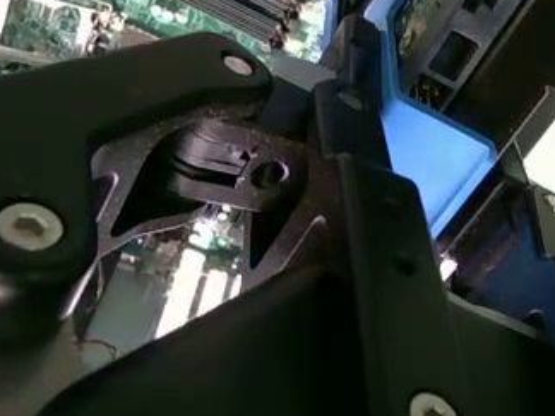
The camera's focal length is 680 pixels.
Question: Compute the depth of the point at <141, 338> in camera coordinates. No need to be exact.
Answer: About 0.44 m

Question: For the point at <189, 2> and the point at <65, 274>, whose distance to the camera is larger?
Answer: The point at <189, 2>

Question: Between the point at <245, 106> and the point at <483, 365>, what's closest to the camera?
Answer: The point at <483, 365>

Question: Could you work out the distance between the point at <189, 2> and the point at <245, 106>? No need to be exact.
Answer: About 0.31 m

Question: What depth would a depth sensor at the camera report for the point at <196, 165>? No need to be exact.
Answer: About 0.11 m

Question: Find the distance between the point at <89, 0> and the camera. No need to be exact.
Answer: About 0.41 m

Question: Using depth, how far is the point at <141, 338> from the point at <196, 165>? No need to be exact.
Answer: About 0.35 m

